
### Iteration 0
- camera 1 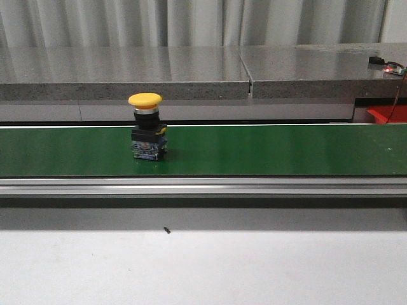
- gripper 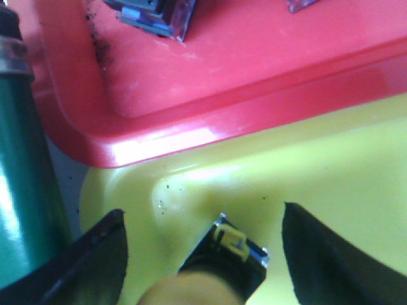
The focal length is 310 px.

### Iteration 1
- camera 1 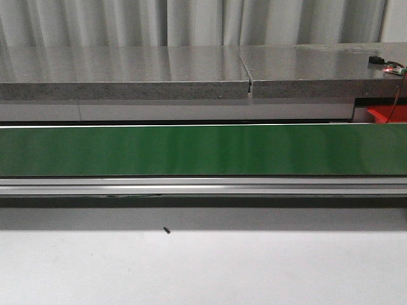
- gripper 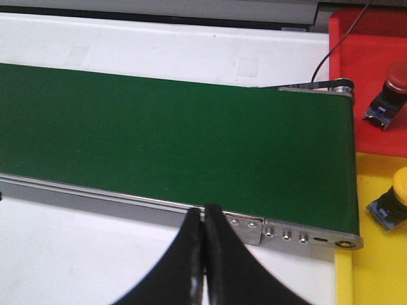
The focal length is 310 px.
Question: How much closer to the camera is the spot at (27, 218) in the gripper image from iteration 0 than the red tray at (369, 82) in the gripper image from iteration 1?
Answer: 12.3 inches

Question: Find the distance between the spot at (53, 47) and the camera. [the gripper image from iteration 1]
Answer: 20.7 inches

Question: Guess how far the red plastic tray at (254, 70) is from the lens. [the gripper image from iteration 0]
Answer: 6.2 inches

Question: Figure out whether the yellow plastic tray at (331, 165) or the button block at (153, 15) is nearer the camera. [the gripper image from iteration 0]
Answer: the button block

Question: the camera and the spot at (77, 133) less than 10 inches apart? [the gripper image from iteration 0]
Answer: yes

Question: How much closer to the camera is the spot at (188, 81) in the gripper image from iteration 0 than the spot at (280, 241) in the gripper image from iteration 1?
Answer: 6.3 inches

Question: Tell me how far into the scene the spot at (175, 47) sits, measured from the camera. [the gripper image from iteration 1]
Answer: 19.7 inches

